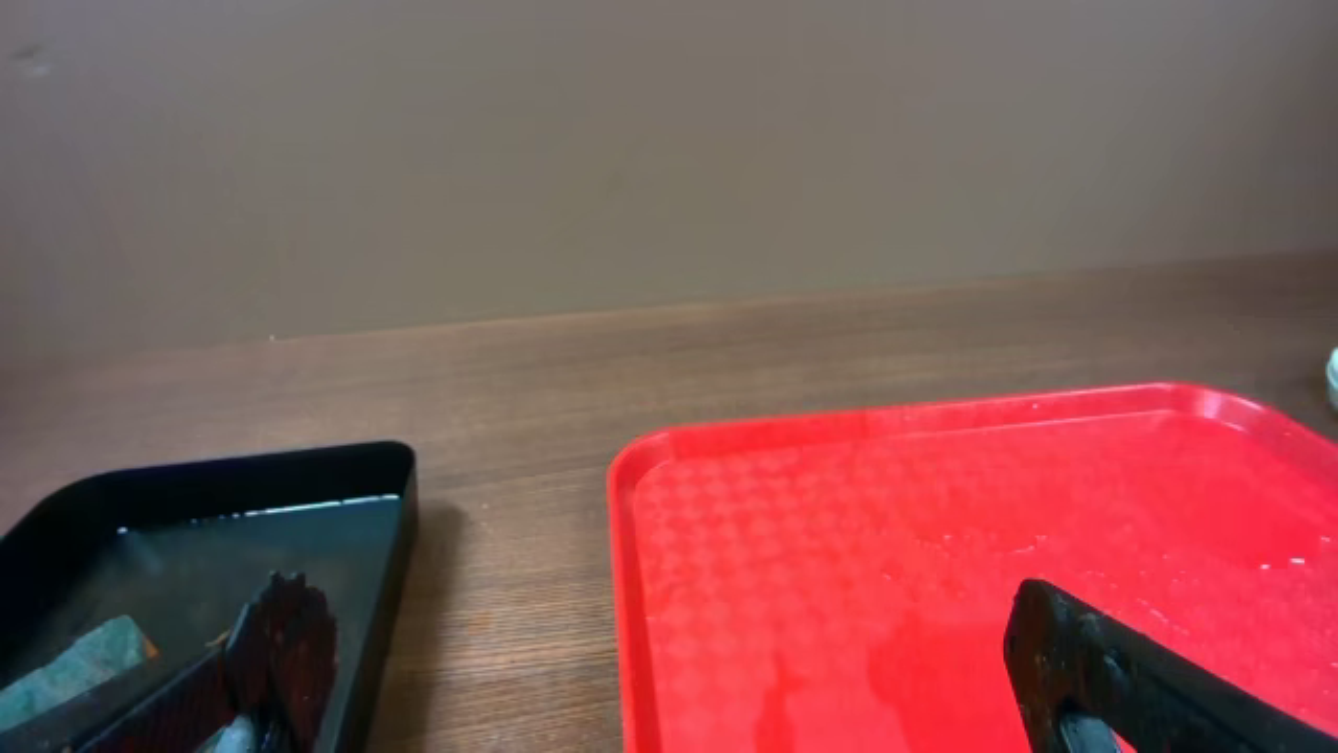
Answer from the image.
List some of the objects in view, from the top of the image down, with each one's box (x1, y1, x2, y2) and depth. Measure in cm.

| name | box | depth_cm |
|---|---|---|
| red plastic tray | [608, 385, 1338, 753] | 32.5 |
| black plastic tray | [0, 441, 416, 751] | 35.4 |
| teal cloth | [0, 615, 148, 732] | 26.7 |

